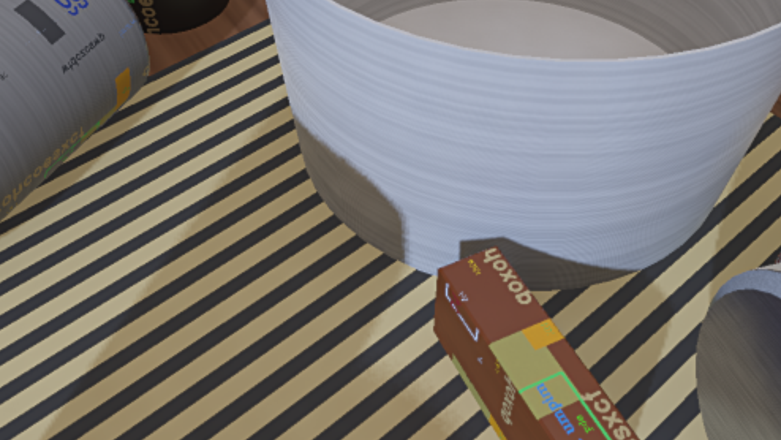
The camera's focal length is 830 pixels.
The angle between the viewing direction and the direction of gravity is 41 deg.
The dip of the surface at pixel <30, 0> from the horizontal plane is 28 deg.
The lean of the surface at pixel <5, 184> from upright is 7 deg.
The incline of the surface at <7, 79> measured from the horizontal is 52 deg.
